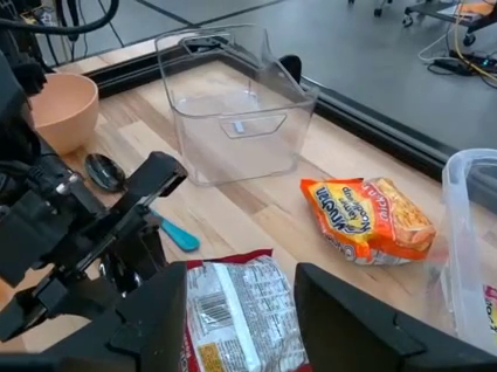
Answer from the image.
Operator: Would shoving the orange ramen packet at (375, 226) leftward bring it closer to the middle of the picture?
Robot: Yes
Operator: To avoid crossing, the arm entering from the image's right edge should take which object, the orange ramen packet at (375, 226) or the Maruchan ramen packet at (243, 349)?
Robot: The orange ramen packet
